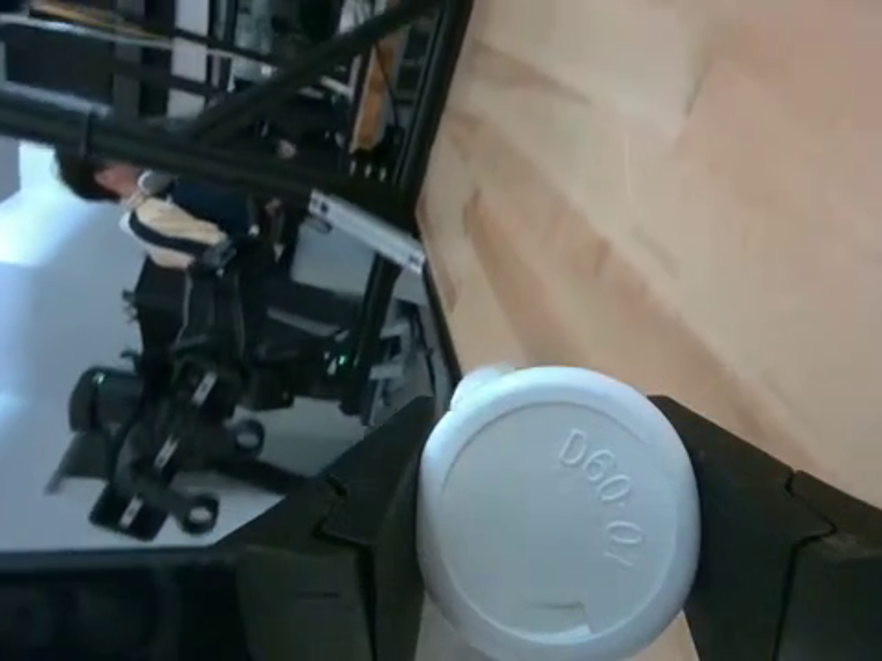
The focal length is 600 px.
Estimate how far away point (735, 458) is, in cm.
7.8
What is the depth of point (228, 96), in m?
0.553
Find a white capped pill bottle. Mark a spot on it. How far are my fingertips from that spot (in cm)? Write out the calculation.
Where the fingertips would meet: pixel (554, 430), depth ≈ 10.9 cm
White capped pill bottle: pixel (559, 511), depth ≈ 8.0 cm
Ahead = object depth - fingertip depth = 8.0 - 10.9 = -2.9 cm
Right of the fingertips ≈ -0.2 cm
Down from the fingertips ≈ 0.6 cm
Total distance = √(ahead² + right² + down²) = √((-2.9)² + (-0.2)² + 0.6²) = 3.0 cm
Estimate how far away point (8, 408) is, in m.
3.431
